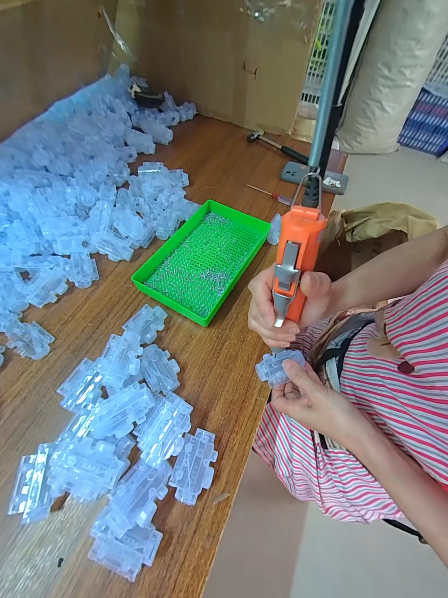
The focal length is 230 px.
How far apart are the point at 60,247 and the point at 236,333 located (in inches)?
13.61

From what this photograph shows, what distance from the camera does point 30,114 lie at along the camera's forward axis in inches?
20.55

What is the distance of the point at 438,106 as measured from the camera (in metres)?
1.580

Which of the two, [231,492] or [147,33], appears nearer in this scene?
[231,492]

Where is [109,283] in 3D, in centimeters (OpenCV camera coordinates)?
(-20.5, -2.8, 41.1)

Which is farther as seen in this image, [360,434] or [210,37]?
[210,37]

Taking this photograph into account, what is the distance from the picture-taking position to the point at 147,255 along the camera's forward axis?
1.470 feet

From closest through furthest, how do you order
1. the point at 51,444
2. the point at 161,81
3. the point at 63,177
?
1. the point at 51,444
2. the point at 63,177
3. the point at 161,81

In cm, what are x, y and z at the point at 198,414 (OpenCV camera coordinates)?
(-3.4, 15.7, 31.0)

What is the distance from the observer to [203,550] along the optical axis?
244 millimetres

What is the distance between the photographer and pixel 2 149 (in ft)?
1.462

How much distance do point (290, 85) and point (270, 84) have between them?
3.53 inches

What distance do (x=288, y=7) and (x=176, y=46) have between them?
0.288m

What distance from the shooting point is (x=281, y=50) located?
1.908ft

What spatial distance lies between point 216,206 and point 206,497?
477mm

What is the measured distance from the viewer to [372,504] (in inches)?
12.63

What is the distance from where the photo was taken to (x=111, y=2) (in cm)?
54.9

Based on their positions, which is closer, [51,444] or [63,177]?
[51,444]

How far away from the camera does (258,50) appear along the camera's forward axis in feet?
1.846

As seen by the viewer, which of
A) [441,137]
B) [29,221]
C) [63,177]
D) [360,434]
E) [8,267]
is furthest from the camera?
[441,137]

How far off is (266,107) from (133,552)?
3.469 feet

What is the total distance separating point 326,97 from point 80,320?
40.7cm

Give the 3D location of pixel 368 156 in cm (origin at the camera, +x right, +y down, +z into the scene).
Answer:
(112.8, -111.5, 178.6)
